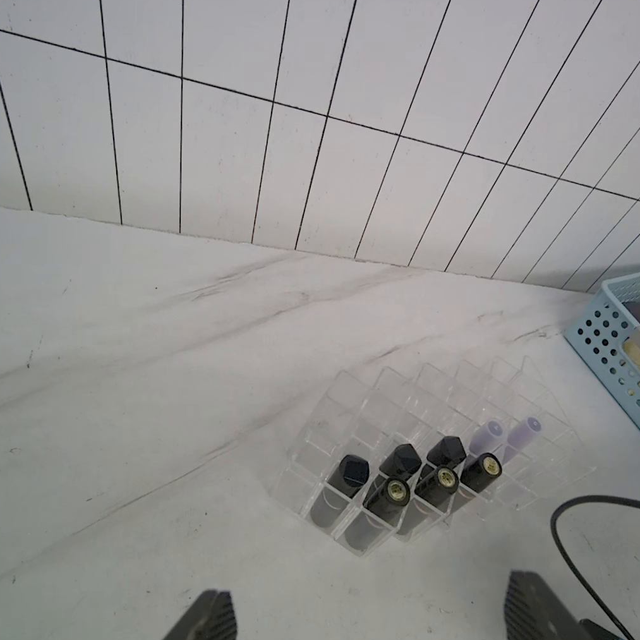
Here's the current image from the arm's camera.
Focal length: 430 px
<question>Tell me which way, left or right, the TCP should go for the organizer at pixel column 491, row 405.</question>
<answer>Right.</answer>
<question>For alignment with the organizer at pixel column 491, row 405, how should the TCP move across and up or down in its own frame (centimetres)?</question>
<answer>14.9 cm right and 14.7 cm down.</answer>
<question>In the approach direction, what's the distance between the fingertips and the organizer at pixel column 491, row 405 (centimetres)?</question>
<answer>31.0 cm.</answer>
